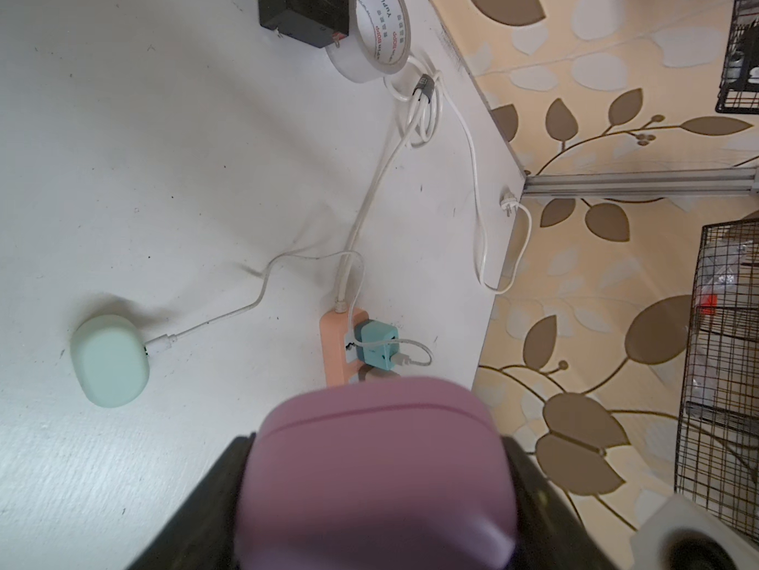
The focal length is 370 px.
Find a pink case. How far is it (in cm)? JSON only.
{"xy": [377, 490], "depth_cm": 6.6}
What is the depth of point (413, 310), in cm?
53.7
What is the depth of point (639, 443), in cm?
59.2
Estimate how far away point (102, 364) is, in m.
0.246
